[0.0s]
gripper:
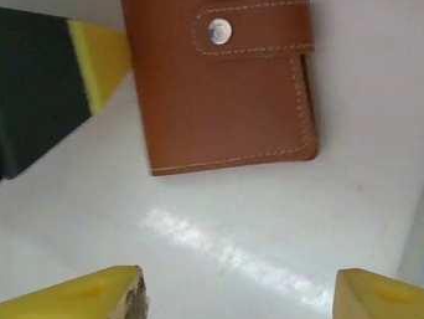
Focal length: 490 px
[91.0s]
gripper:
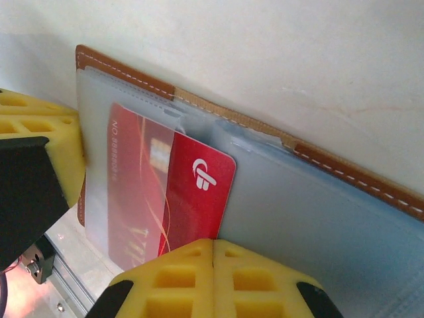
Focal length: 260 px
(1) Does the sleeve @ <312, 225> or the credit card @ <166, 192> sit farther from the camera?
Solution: The credit card
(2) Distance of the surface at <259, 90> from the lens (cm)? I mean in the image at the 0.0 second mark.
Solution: 18.4 cm
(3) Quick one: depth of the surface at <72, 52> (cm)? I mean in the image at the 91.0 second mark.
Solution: 11.8 cm
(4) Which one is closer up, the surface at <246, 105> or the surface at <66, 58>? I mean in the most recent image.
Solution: The surface at <246, 105>
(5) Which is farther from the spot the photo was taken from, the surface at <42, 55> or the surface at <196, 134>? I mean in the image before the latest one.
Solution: The surface at <196, 134>
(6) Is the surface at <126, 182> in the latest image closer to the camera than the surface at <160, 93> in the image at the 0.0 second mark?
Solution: Yes
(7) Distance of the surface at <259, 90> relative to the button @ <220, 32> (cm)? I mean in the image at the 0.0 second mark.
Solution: 2.7 cm
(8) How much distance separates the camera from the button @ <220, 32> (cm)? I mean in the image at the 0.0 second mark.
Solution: 18.1 cm
